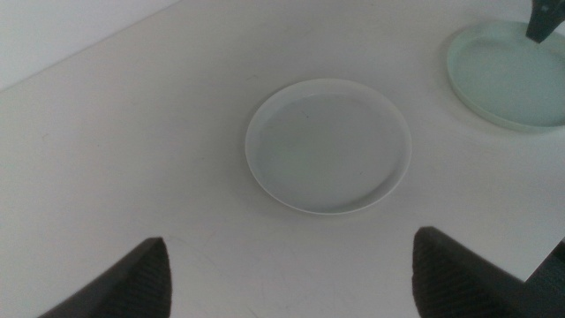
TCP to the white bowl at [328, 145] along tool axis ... 0.344 metres
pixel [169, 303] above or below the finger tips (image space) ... below
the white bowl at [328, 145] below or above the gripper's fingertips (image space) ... above
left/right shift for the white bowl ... right 0.051 metres
